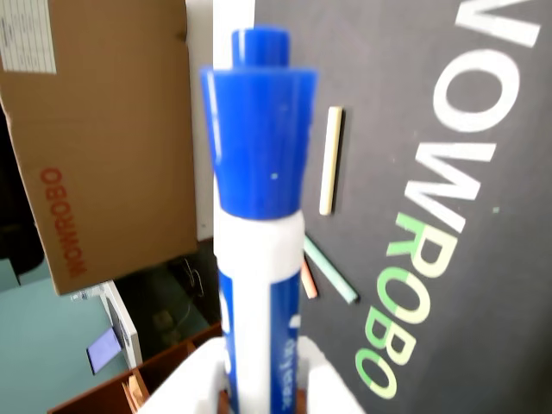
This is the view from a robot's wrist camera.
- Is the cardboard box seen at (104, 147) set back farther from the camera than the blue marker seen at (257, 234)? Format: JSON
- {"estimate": true}
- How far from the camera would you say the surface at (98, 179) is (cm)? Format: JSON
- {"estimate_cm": 41.7}
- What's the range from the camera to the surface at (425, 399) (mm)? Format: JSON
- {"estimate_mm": 219}
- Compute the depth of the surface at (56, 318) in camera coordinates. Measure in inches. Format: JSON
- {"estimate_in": 89.7}
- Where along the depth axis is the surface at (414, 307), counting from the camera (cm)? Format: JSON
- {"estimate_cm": 21.0}
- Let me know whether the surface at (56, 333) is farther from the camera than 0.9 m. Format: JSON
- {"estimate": true}
